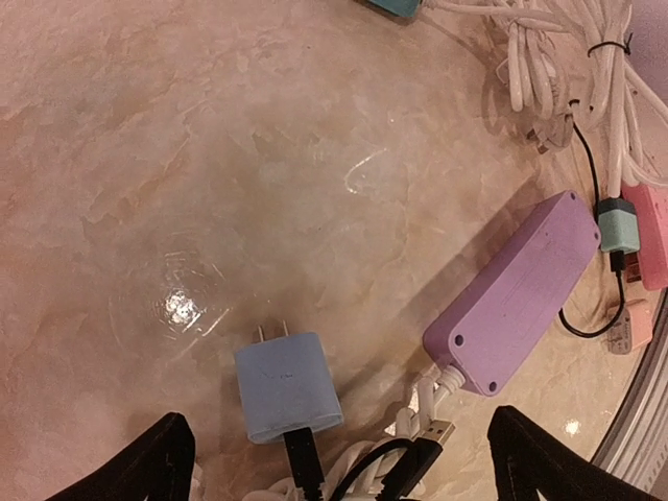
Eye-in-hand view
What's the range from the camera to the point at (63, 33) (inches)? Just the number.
7.1
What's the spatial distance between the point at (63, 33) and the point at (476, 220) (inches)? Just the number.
12.8
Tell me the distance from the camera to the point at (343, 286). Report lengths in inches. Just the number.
8.0
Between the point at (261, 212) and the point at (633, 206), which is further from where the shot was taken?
point at (633, 206)
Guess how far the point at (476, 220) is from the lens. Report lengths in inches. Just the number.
9.3
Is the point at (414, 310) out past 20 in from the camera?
nope
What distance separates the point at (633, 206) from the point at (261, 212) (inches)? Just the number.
12.7
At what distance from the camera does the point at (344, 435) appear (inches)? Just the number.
7.4
